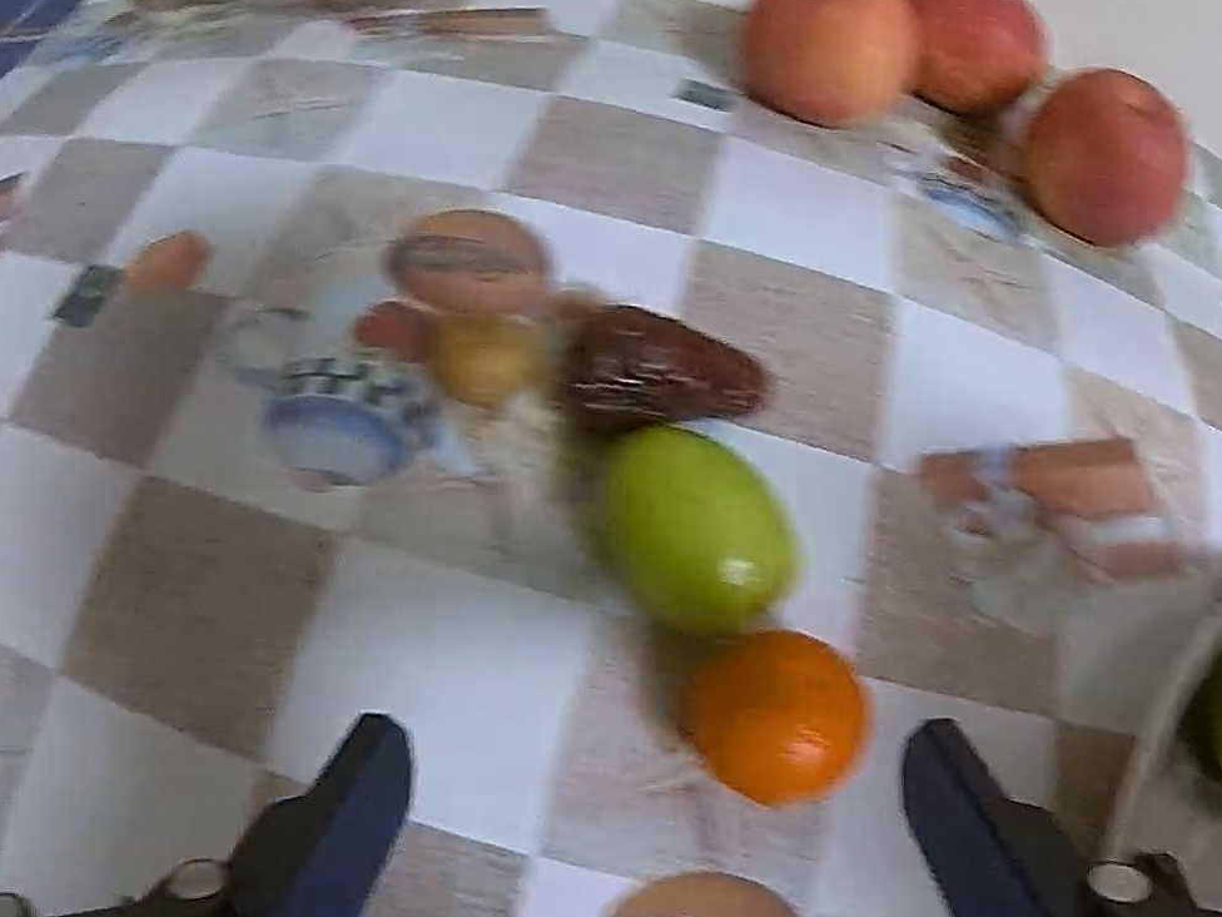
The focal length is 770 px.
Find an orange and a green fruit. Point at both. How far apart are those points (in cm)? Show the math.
Orange: pixel (776, 714), depth ≈ 15.0 cm
Green fruit: pixel (691, 530), depth ≈ 16.2 cm
Offset in the image plane ≈ 4.1 cm
Depth offset = 16.2 - 15.0 = 1.2 cm
Straight-line distance = √(offset in the image plane² + depth offset²) = √(4.1² + 1.2²) = 4.3 cm
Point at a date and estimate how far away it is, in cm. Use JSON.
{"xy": [660, 373], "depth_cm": 18.3}
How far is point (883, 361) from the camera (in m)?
0.224
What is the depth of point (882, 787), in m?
0.176
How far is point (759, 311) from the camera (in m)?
0.225
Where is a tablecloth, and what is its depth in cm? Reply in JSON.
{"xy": [160, 536], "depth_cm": 17.3}
